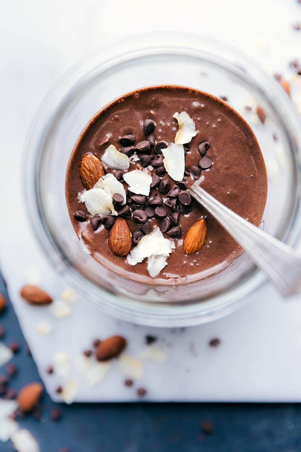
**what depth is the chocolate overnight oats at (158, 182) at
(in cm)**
Somewhere near 35.7 cm.

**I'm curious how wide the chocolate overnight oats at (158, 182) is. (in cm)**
Somewhere near 9.9 cm.

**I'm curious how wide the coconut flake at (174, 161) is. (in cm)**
My estimate is 1.1 cm.

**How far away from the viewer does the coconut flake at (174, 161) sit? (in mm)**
Its depth is about 355 mm.

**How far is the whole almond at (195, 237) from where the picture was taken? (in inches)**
14.1 in, roughly.

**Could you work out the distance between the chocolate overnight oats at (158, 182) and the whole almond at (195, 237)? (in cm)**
I get 3.3 cm.

